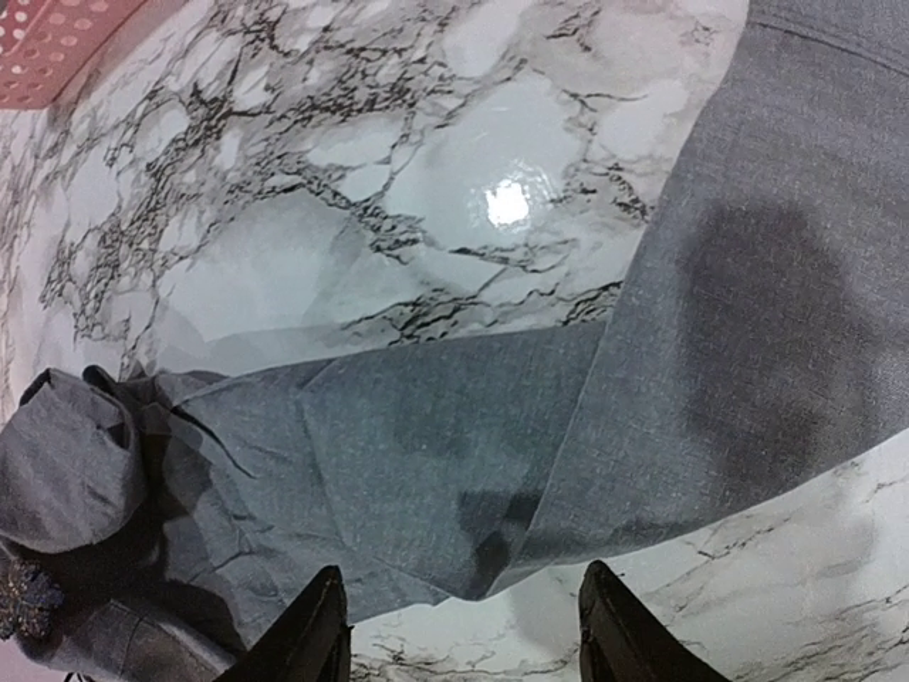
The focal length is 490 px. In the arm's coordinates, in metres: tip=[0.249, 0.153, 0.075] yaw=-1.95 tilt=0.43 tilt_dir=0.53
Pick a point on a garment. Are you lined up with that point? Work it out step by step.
Garment: at (452, 468)
Going straight down, the gripper lands at: (507, 506)
Offset right in the image ≈ -0.015 m
Offset up in the image ≈ 0.011 m
Image right, in the arm's axes = (cos(yaw), sin(yaw)) = (cos(-1.95), sin(-1.95)) = (-0.370, -0.929)
Image up, in the arm's axes = (-sin(yaw), cos(yaw)) = (0.929, -0.370)
Move = offset right × image right + offset up × image up = -0.015 × (-0.370, -0.929) + 0.011 × (0.929, -0.370) = (0.016, 0.010) m
Target = tip + move = (0.249, 0.153) + (0.016, 0.010) = (0.265, 0.163) m
Distance to move = √(0.016² + 0.010²) = 0.019 m
Lined up (within 0.02 m)? 0.019 < 0.02, so yes
